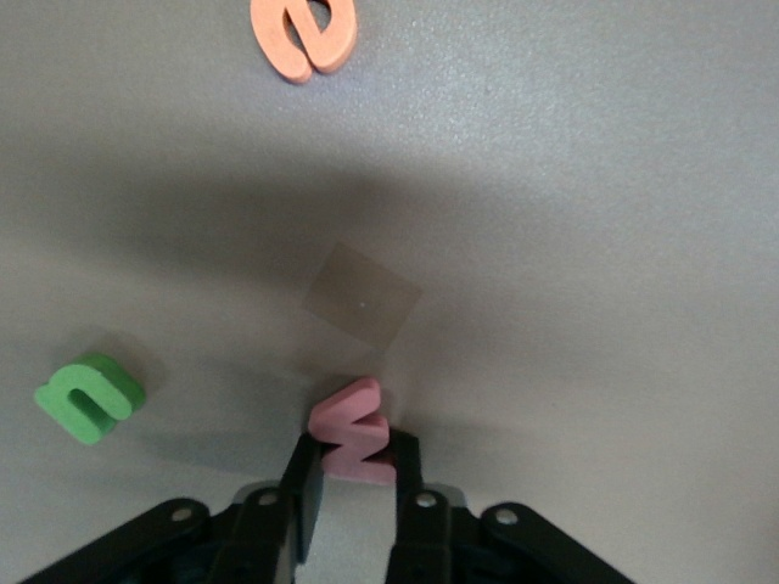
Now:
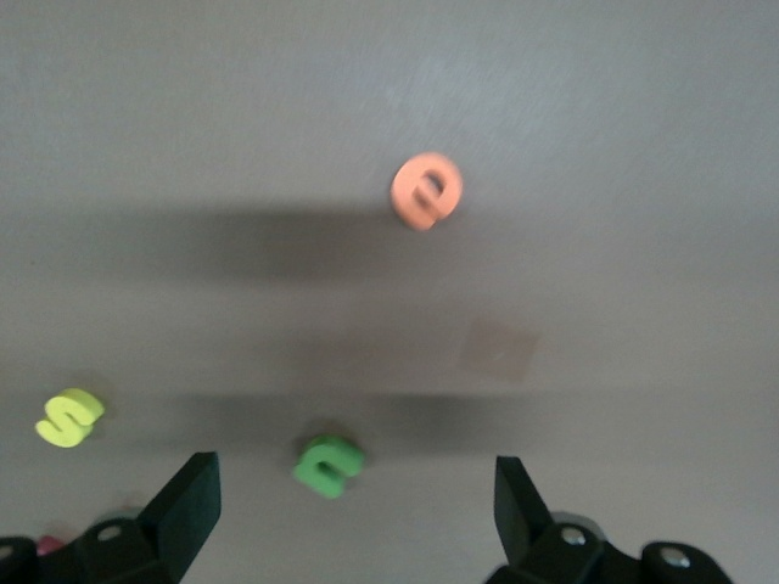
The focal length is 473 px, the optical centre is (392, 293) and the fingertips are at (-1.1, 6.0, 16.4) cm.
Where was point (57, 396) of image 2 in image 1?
out of view
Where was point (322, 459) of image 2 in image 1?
[79, 386]
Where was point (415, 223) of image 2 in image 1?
[283, 65]
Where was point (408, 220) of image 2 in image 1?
[273, 59]
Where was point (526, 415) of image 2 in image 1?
[382, 399]
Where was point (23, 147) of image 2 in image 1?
out of view
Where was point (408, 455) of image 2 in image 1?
[207, 411]
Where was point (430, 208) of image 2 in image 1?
[306, 44]
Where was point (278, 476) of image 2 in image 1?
[16, 395]
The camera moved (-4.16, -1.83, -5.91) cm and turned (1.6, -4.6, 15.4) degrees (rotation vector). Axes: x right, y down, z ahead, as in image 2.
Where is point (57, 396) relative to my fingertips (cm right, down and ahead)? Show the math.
In image 1: out of view, so can't triangulate
Estimated depth ≈ 19.4 cm
Right of the camera ≈ -13.9 cm
Down from the camera ≈ 4.3 cm
Offset = (right, down, depth) - fingertips = (-13.9, 4.3, 19.4) - (-1.1, 6.0, 16.4) = (-12.8, -1.7, 3.0) cm
Between the fingers? no
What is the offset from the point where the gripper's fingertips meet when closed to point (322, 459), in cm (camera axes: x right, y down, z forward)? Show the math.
In image 1: (79, 386)
Lens distortion: small
Corrected for the turn = (79, 386) rotated by (-1.6, 4.6, -15.4) degrees = (164, 467)
Disparity in x = 164 - 322 = -158 px
Pixels from centre = 164 - 392 = -228 px
Depth = (focal length * move right - pixels from centre * move ahead) / disparity = (473 * (-4.16) - (-228) * (-5.91)) / (-158) = (-1967.68 - 1347.48) / (-158) = -3315.16 / (-158) = 21.0 cm
Right of the camera = (x - centre x) * depth / focal length = (322 - 392) * 21.0 / 473 = -3.1 cm
Down from the camera = (y - centre y) * depth / focal length = (459 - 293) * 21.0 / 473 = 7.4 cm
Offset = (right, down, depth) - fingertips = (-3.1, 7.4, 21.0) - (-1.1, 6.0, 16.4) = (-2.0, 1.4, 4.6) cm
Between the fingers? no
